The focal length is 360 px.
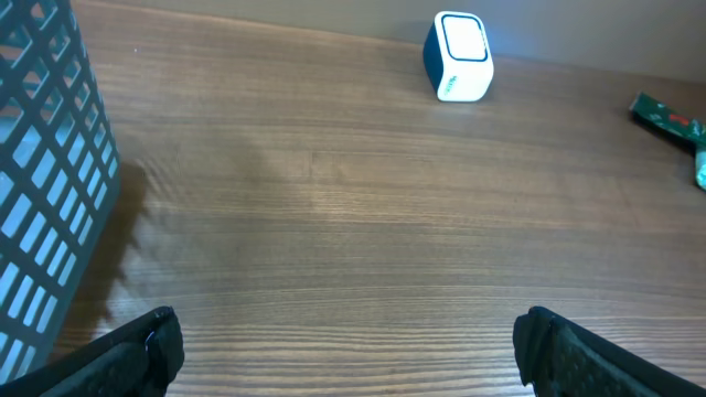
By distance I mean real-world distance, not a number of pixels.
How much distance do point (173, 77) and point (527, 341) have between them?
1.795 feet

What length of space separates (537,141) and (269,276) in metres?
0.466

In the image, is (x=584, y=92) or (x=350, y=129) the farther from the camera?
(x=584, y=92)

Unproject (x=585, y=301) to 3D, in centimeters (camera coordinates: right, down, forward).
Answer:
(27.8, 12.3, 42.6)

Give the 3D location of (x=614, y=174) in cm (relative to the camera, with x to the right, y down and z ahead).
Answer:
(41.7, -3.9, 56.6)

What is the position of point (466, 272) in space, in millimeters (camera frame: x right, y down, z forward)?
(131, 86, 417)

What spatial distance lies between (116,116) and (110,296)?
23.7cm

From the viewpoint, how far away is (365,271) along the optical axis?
1.295 ft

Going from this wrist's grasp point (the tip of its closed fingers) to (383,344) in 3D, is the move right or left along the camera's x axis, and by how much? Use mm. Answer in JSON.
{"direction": "right", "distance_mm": 30}

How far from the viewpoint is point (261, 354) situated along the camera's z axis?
1.082 feet

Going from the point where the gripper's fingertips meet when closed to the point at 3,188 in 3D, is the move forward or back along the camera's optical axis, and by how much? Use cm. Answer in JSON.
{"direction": "forward", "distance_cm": 10.6}

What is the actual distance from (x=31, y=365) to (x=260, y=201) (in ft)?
0.773

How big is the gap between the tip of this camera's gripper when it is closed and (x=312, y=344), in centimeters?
27.2

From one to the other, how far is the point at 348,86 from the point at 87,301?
429mm

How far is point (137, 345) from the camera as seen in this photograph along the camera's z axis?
0.252 ft

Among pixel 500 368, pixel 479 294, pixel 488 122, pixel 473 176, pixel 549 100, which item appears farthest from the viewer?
pixel 549 100

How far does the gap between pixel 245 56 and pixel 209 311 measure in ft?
1.290

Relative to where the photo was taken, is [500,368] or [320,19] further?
[320,19]

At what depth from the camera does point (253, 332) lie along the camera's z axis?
339 mm

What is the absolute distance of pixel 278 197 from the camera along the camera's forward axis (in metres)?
0.426

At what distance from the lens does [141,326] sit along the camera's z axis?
0.080 metres

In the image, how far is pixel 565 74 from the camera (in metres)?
0.701

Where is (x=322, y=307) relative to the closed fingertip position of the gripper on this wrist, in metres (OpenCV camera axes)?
(-0.031, 0.076, 0.269)

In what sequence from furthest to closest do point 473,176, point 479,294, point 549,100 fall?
1. point 549,100
2. point 473,176
3. point 479,294

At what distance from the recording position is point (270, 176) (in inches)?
17.30

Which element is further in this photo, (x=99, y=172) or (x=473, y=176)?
(x=473, y=176)

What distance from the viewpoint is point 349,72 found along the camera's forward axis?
0.579m
